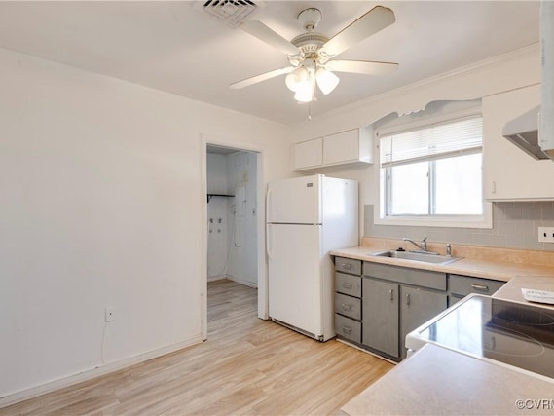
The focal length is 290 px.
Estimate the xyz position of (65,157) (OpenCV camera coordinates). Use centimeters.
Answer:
(-159, -38, 210)

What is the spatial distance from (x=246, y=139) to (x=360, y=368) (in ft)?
8.15

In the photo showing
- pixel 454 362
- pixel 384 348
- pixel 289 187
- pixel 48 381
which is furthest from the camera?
pixel 289 187

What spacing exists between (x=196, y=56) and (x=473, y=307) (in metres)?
2.19

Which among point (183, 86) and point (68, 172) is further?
point (183, 86)

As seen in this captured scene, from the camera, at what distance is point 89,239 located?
7.20ft

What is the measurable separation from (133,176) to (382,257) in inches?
88.5

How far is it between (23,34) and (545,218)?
3754mm

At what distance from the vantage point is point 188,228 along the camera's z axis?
9.09 ft

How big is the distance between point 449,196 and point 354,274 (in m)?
1.13

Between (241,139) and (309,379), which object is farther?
(241,139)

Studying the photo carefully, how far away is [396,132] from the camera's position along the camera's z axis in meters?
3.01

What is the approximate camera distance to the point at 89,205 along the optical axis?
2.20 metres

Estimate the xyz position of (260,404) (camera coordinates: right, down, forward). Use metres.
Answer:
(-0.11, 1.31, 1.92)

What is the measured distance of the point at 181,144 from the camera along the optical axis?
8.97 feet

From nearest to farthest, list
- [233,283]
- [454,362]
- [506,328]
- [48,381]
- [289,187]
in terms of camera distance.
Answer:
[454,362] < [506,328] < [48,381] < [289,187] < [233,283]

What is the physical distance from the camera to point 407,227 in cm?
292

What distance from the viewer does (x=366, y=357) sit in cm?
258

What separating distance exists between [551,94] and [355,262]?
7.72ft

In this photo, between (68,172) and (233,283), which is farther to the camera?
(233,283)

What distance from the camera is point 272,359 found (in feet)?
8.17

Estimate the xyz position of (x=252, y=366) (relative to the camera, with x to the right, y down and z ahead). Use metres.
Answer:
(-0.21, 1.31, 2.38)

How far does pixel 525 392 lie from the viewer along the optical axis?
69 centimetres
